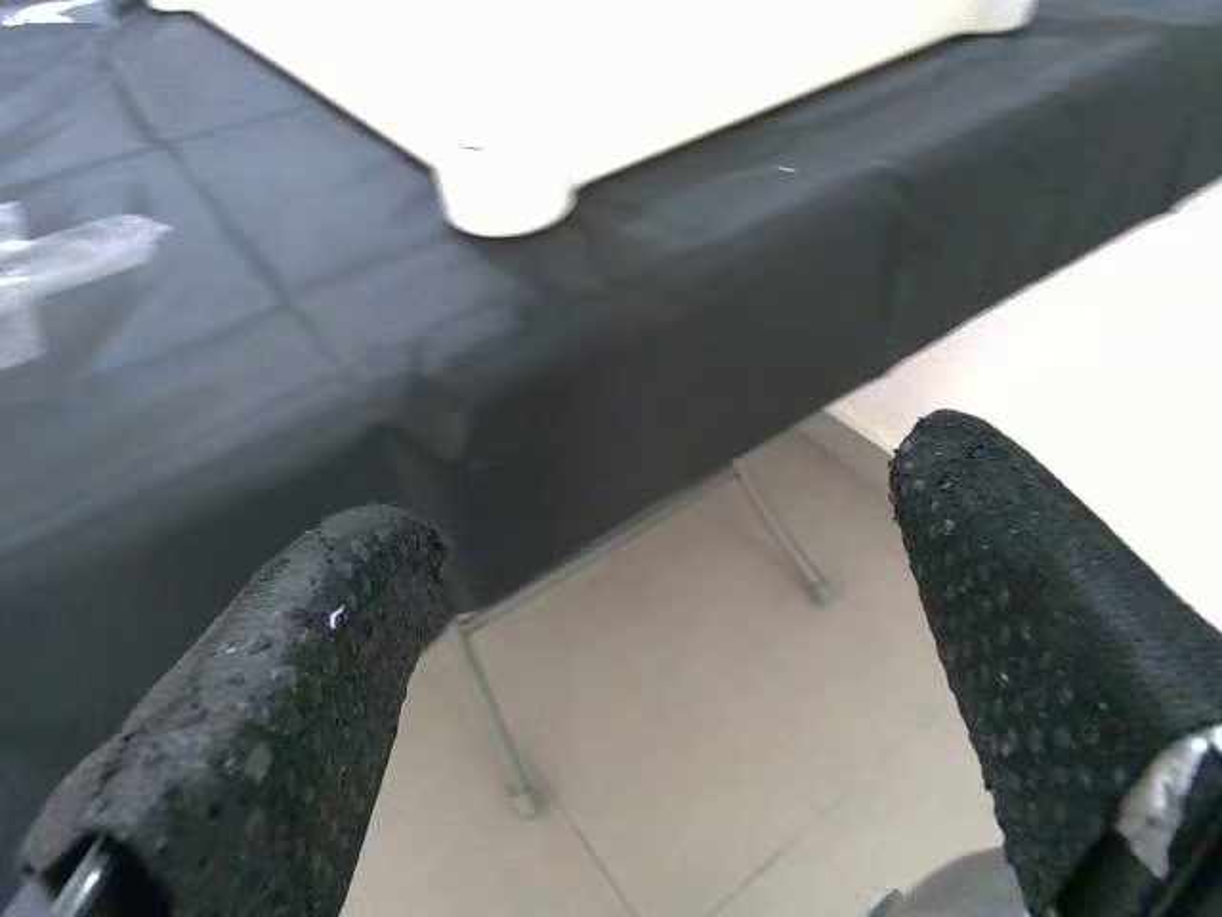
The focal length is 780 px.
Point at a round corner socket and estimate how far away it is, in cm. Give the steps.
Location: (499, 195)
Edges: (436, 185), (573, 205)
Span in the image = √((573 − 436)² + (205 − 185)²) = 138 px
True span ≈ 5.7 cm
Depth = focal length × true span / span in the image = 780 × 5.7 / 138 = 32.2 cm
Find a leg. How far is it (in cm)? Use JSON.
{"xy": [821, 587], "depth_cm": 101.8}
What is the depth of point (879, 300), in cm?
37.8
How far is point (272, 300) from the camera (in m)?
0.300
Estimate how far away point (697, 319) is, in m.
0.320
